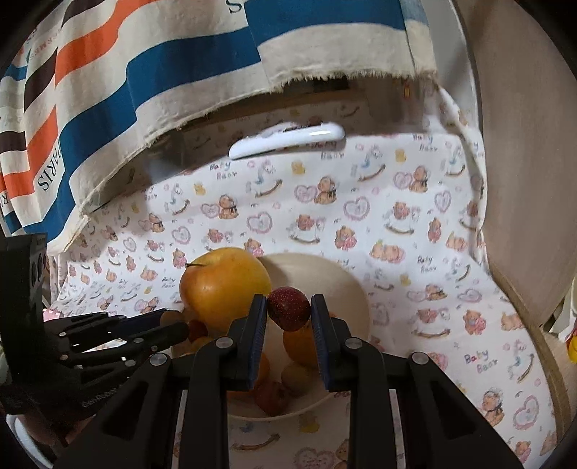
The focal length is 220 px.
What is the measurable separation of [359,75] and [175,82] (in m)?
0.188

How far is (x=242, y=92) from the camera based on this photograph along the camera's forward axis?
9.64 inches

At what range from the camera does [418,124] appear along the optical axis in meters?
0.224

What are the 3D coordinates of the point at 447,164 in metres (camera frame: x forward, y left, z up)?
(0.229, -0.216, 0.106)

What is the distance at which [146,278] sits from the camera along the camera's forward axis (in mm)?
338

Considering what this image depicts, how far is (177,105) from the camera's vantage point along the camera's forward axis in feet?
0.599

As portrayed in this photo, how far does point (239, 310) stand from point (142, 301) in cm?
21.7

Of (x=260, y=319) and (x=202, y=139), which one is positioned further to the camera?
(x=202, y=139)

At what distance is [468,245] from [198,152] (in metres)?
0.475

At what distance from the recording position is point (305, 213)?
28.7 centimetres

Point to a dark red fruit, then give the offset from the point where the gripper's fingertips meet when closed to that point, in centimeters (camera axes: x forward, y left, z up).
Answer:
(289, 308), offset (-1.4, 0.1, 0.1)

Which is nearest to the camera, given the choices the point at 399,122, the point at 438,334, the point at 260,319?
the point at 260,319

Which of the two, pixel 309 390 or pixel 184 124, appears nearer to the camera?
pixel 309 390

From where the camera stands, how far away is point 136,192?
0.290m

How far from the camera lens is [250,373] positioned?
0.065 metres

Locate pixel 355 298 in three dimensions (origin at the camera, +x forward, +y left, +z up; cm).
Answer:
(20.0, -6.4, -5.3)

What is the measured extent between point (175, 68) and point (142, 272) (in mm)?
344

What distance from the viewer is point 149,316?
15.7 centimetres
